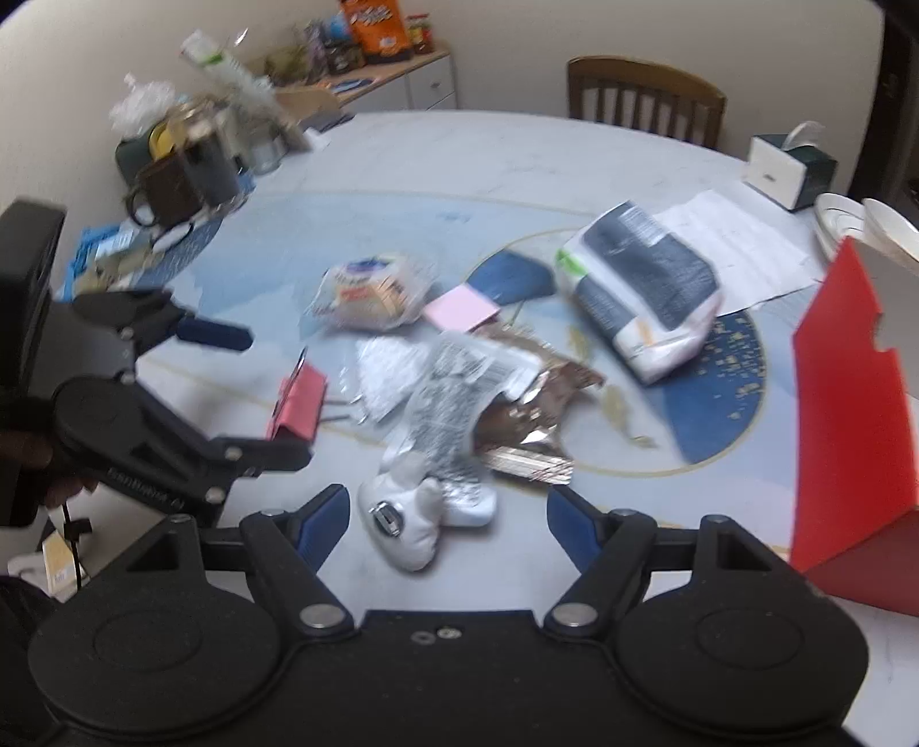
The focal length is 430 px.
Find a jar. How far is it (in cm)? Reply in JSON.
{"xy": [419, 27], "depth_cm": 90.0}
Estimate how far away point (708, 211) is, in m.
0.373
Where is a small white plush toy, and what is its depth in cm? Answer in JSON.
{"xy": [400, 504], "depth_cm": 19.6}
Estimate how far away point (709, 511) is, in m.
0.205
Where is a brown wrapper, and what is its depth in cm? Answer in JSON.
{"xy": [518, 436], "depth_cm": 21.8}
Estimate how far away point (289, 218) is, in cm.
45.0
